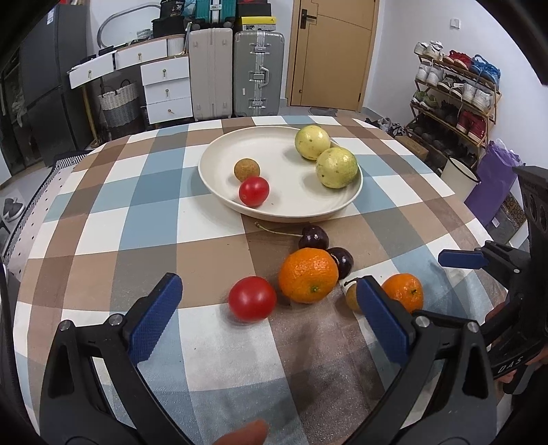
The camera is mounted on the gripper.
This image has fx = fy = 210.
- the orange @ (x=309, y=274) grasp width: 0.048 m
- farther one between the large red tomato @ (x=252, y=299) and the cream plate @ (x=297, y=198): The cream plate
